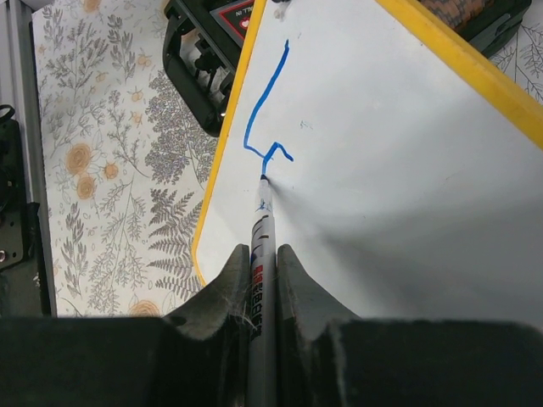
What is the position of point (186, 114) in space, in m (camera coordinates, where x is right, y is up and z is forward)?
(-0.094, 0.097, 0.403)

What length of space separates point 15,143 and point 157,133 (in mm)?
215

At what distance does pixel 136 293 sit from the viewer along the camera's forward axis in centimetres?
37.9

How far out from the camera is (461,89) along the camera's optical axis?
9.7 centimetres

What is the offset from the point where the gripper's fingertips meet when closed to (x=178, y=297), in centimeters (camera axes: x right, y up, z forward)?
(-9.0, -7.4, 21.4)

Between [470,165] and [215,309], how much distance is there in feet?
0.256

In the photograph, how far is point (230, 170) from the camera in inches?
8.56

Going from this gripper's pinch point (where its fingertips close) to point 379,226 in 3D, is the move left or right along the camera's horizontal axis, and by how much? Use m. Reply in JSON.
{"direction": "right", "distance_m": 0.042}

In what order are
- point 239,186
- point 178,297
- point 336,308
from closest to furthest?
point 336,308
point 239,186
point 178,297

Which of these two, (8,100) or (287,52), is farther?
(8,100)

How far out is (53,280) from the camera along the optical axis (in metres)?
0.420

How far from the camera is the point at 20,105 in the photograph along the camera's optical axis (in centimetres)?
49.3

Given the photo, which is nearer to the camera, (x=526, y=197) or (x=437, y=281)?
(x=526, y=197)

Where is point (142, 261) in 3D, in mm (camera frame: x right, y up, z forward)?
(-137, -62, 385)

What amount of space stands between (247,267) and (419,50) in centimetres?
8.1

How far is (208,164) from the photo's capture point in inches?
15.06

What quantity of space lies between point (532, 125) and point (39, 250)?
49.4 centimetres

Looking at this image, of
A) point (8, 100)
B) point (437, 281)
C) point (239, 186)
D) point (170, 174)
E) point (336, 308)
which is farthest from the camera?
point (8, 100)

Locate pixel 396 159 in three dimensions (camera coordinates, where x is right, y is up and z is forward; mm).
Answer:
(41, 14, 120)

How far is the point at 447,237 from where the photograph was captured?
113 mm

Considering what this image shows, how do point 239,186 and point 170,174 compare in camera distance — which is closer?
point 239,186

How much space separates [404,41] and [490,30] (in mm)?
223

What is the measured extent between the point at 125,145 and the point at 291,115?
0.321m

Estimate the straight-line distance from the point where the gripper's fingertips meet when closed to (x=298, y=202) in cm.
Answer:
3.4

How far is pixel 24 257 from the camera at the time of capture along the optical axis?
1.409 feet

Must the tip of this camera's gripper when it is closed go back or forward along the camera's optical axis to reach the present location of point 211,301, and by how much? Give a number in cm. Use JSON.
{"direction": "back", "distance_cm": 6.4}

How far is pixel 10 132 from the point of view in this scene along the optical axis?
0.477 m
